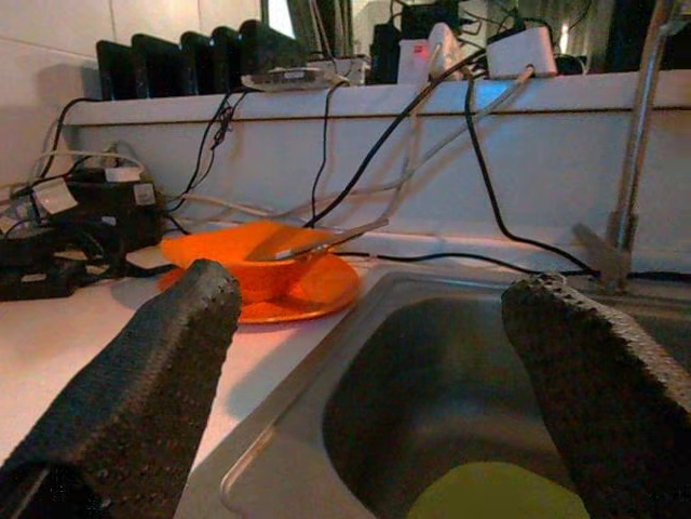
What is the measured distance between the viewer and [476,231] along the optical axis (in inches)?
22.65

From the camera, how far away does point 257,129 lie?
639 mm

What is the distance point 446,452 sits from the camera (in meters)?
0.479

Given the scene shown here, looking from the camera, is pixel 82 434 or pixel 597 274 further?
pixel 597 274

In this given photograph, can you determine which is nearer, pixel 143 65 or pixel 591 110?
pixel 591 110

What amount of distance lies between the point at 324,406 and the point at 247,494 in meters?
0.086

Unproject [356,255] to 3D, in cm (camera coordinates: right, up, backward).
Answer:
(1.5, -0.3, -61.5)

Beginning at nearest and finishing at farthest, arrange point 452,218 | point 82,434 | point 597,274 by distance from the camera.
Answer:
point 82,434, point 597,274, point 452,218

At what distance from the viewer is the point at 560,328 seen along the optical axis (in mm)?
81

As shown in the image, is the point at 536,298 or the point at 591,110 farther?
the point at 591,110

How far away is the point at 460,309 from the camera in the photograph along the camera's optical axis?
1.630 ft

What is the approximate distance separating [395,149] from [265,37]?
11.75 inches

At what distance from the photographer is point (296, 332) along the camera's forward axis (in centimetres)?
40.6

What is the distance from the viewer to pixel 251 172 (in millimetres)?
665

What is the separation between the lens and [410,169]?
0.564 meters

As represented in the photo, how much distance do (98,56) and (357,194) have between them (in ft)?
1.881

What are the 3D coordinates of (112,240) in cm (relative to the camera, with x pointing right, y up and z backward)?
(-34.2, 1.9, -63.7)

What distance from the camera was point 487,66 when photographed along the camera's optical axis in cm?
51.2

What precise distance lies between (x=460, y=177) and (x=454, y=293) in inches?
6.05

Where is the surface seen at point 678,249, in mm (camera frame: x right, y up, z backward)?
(387, 5, -504)

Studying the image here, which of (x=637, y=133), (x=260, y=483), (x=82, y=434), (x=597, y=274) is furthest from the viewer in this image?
(x=597, y=274)

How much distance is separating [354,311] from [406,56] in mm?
366

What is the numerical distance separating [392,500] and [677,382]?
0.408 metres
